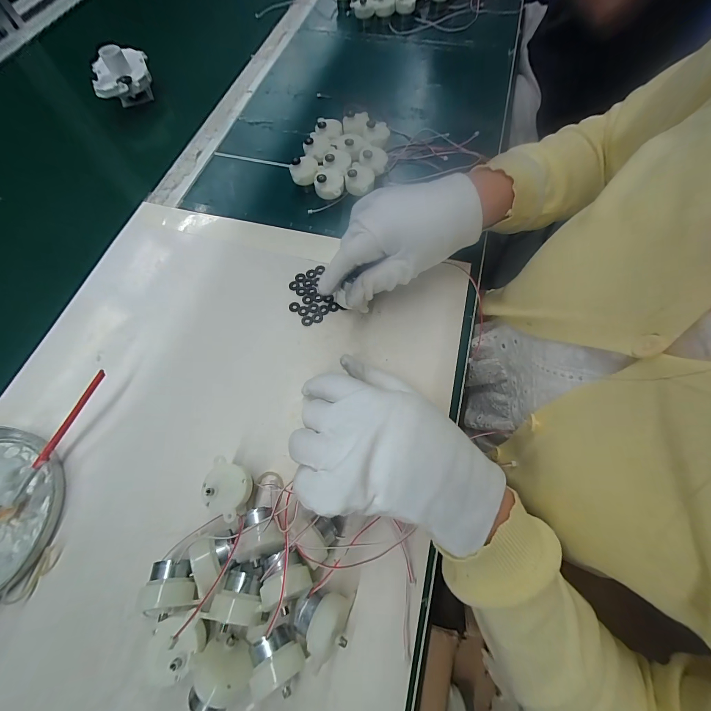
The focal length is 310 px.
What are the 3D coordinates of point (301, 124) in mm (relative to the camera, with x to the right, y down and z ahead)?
(-72, -306, 409)

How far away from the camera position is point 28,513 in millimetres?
235

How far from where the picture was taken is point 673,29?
551 mm

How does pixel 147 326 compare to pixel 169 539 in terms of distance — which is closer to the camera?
pixel 169 539

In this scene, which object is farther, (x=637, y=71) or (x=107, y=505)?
(x=637, y=71)

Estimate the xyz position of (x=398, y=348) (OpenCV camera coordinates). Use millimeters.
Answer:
(40, -7, 286)

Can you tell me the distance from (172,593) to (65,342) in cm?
24.6

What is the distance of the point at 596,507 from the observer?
0.553 feet

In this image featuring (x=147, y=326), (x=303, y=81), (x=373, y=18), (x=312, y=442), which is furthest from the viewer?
(x=373, y=18)

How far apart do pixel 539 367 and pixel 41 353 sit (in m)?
0.425

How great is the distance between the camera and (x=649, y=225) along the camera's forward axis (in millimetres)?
168

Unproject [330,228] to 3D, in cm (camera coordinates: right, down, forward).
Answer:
(-2.7, -14.0, 34.1)

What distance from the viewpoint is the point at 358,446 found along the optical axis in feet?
0.613

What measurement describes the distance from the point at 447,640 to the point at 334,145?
493 millimetres

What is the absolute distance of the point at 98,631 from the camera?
20.4cm

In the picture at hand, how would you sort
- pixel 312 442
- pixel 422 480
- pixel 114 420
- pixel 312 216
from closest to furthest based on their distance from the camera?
pixel 422 480
pixel 312 442
pixel 114 420
pixel 312 216

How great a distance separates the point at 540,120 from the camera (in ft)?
2.273

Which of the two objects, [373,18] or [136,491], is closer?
[136,491]

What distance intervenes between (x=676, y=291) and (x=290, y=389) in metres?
0.255

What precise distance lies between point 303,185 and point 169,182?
0.167 m

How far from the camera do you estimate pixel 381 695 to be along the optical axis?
0.198 metres

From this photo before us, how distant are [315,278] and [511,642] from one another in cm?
31.1

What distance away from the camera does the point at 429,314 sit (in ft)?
0.982
